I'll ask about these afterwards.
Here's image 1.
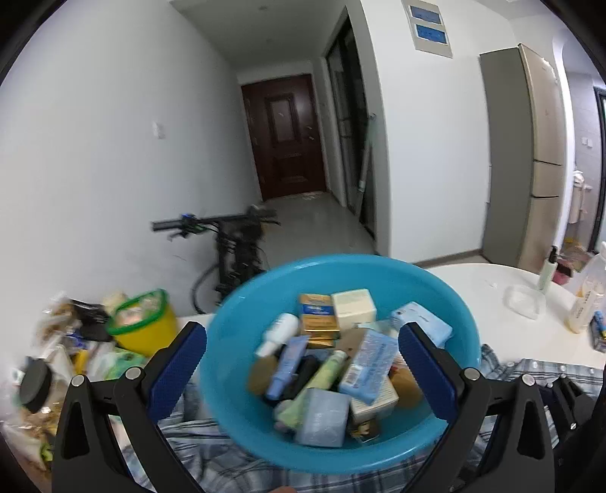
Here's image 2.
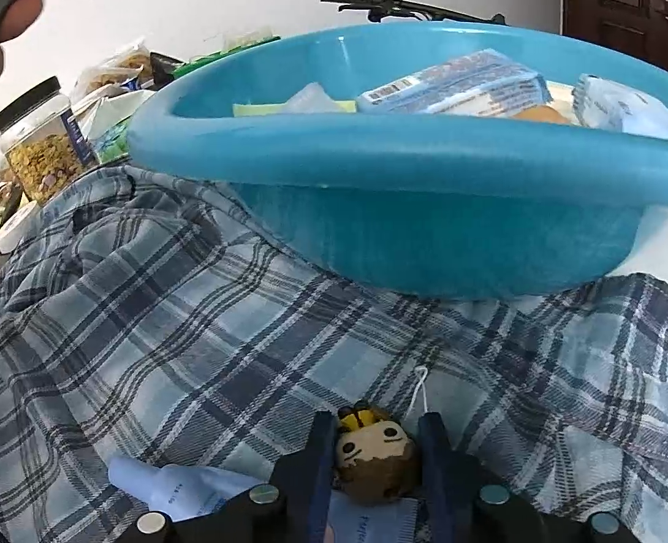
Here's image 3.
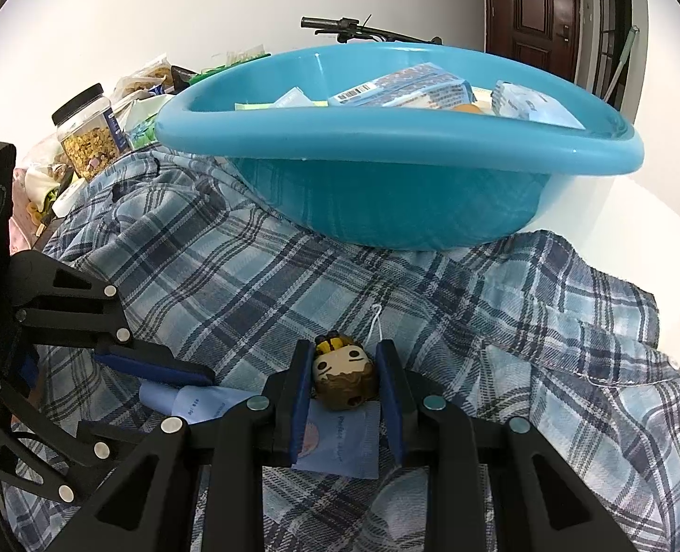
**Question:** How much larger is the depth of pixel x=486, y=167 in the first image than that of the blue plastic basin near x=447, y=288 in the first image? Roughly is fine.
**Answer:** Roughly 1020 mm

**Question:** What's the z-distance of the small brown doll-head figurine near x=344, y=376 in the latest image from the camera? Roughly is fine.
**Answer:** Roughly 103 mm

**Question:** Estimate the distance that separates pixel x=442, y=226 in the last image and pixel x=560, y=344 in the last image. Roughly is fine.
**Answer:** Roughly 88 mm

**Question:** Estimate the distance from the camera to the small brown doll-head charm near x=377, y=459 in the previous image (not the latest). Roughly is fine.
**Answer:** Roughly 95 mm

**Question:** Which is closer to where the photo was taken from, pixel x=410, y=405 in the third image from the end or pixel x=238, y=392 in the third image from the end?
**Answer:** Pixel x=410, y=405 in the third image from the end

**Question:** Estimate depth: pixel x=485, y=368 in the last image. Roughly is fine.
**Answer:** Roughly 115 mm

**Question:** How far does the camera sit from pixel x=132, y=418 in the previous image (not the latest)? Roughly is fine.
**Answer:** Roughly 147 mm

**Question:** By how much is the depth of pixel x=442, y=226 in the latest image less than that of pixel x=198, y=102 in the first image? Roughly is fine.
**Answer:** 1317 mm

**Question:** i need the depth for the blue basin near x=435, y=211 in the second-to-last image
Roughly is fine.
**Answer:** Roughly 99 mm

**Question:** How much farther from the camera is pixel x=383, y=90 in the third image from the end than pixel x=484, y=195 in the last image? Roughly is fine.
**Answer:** 999 mm

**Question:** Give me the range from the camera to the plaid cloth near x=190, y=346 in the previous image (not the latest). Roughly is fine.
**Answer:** Roughly 173 mm

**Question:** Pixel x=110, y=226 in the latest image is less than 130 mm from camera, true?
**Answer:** No

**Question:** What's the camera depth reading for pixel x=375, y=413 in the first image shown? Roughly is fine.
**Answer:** Roughly 204 mm

